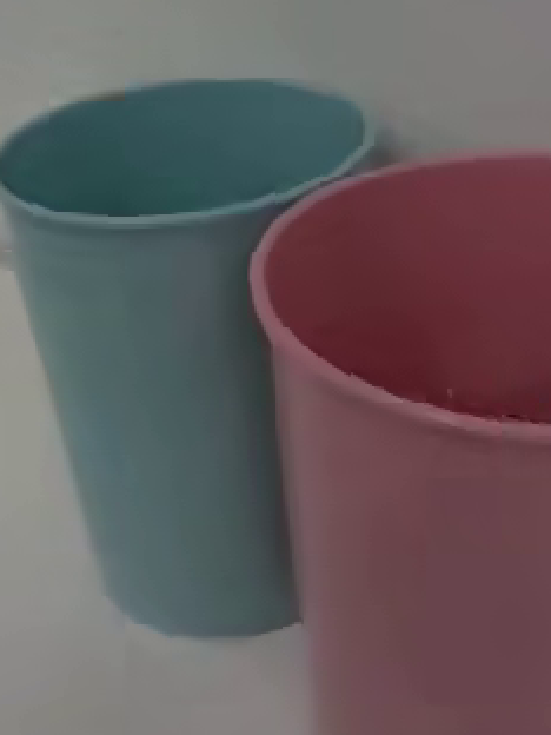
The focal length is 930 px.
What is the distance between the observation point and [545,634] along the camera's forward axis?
25.8 centimetres

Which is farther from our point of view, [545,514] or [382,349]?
[382,349]

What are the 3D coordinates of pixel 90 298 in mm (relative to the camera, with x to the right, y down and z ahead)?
(-69, -26, 343)

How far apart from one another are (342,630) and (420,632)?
0.128ft

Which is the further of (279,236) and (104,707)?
(104,707)

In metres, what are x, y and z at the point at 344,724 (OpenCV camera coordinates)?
(0.024, 0.123, 0.338)

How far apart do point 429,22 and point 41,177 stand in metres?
0.183

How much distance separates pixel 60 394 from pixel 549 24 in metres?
0.249

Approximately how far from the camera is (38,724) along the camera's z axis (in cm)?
41.5

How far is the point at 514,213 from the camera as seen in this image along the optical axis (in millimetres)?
342

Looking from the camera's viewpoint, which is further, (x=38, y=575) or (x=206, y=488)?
(x=38, y=575)

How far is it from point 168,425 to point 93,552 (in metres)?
0.149

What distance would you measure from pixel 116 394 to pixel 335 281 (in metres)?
0.102

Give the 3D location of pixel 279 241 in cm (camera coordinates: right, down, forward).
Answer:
(0.1, -4.1, 29.7)

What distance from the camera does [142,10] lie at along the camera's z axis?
504 mm

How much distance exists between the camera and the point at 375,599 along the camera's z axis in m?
0.280

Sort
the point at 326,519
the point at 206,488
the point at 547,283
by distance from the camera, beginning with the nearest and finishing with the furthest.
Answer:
the point at 326,519 < the point at 547,283 < the point at 206,488

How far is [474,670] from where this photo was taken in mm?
274

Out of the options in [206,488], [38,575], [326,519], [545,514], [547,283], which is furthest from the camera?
[38,575]

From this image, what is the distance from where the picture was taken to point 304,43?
0.431 m

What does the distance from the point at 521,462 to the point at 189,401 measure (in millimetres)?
173

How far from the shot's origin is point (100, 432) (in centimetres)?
39.2

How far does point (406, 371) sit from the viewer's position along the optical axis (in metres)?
0.377
